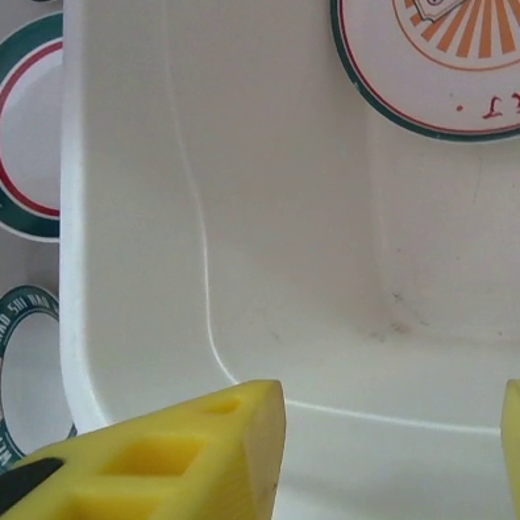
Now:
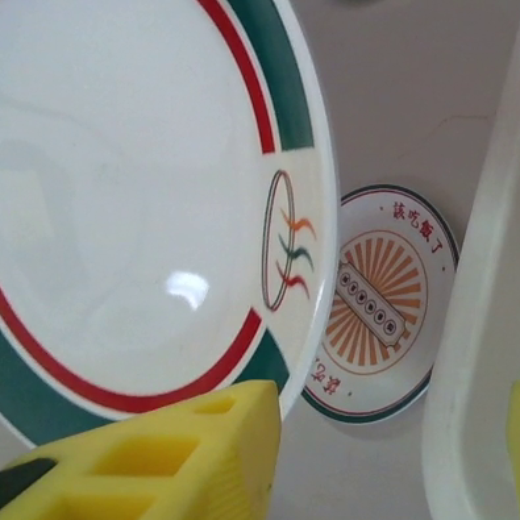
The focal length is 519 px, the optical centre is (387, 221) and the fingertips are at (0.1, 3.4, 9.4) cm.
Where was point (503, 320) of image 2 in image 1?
[112, 251]
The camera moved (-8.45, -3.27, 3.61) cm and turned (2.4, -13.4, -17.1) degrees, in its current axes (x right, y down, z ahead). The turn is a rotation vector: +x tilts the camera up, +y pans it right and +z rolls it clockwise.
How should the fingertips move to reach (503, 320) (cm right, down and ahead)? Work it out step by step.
In image 1: (112, 251)
Lens distortion: small
Corrected for the turn = (112, 251) rotated by (-2.4, 13.4, 17.1) degrees = (251, 211)
Parallax in x = 251 - 503 = -252 px
Pixels from centre = 251 - 387 = -136 px
Depth = (focal length * move right - pixels from centre * move ahead) / parallax = (519 * (-8.45) - (-136) * 3.61) / (-252) = (-4385.55 - (-490.96)) / (-252) = -3894.59 / (-252) = 15.5 cm
Right of the camera = (x - centre x) * depth / focal length = (503 - 387) * 15.5 / 519 = 3.5 cm
Down from the camera = (y - centre y) * depth / focal length = (320 - 221) * 15.5 / 519 = 3.0 cm
Offset = (right, down, depth) - fingertips = (3.5, 3.0, 15.5) - (0.1, 3.4, 9.4) = (3.4, -0.4, 6.1) cm
Between the fingers? no
